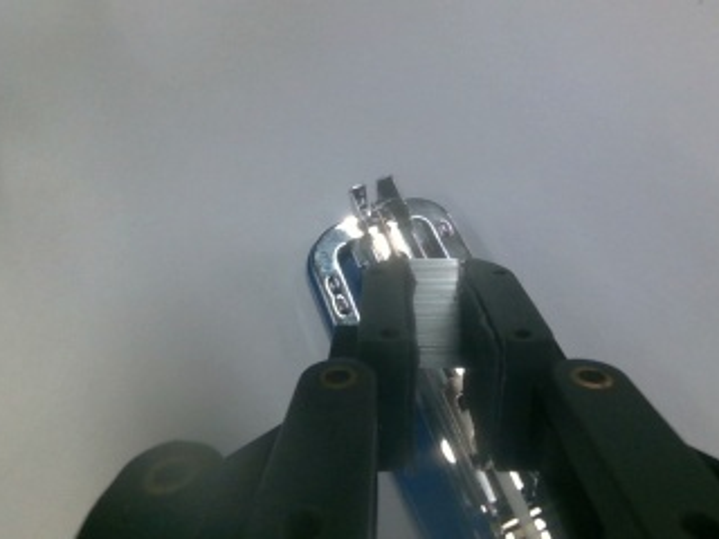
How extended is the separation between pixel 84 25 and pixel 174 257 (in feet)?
0.49

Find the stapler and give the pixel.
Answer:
[342, 259]

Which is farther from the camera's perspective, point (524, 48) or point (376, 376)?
point (524, 48)

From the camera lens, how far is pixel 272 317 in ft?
0.59

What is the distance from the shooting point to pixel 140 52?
0.24 m

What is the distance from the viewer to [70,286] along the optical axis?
19.2 cm

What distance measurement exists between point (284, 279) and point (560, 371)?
0.428ft

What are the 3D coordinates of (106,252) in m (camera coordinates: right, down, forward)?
(-0.099, -0.007, 0.197)

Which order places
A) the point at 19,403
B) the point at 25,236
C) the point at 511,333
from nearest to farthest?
the point at 511,333 → the point at 19,403 → the point at 25,236

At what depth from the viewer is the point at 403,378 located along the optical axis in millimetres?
75

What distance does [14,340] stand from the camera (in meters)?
0.18

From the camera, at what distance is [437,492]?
138mm

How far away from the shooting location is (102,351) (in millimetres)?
180

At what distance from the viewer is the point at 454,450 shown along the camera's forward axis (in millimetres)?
127

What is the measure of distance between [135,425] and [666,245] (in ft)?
0.66

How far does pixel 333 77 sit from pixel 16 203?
145mm

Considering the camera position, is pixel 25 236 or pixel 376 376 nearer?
pixel 376 376

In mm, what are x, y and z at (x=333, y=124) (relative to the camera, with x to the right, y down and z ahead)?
(-11, -64, 215)
